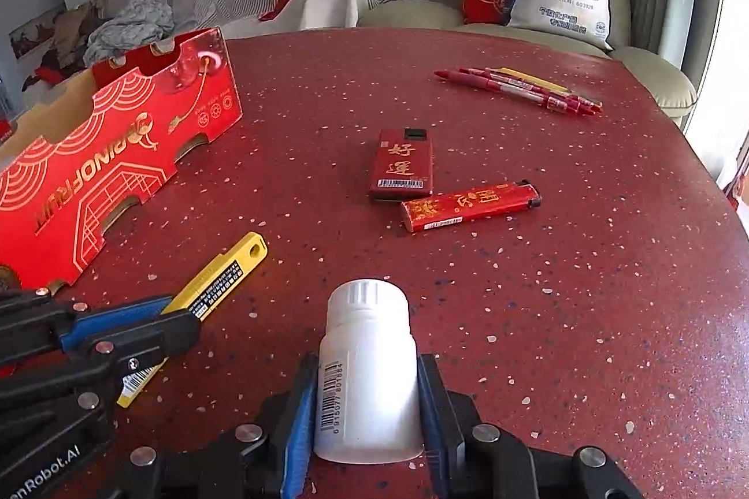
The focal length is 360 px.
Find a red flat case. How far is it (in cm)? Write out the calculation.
Pixel: (403, 166)
Edges: (373, 164), (432, 164)
Apparent span = 432 − 373 = 59 px
Actual span ≈ 3.4 cm
Distance from the camera = focal length × actual span / apparent span = 360 × 3.4 / 59 = 20.7 cm
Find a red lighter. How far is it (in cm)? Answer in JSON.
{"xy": [472, 206], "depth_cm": 17.1}
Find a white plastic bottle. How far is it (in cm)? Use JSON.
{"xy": [368, 371], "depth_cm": 9.6}
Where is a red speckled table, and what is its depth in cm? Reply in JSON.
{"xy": [596, 342], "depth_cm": 12.7}
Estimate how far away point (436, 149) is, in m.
0.222
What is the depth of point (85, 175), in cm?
15.8
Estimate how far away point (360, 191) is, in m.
0.198
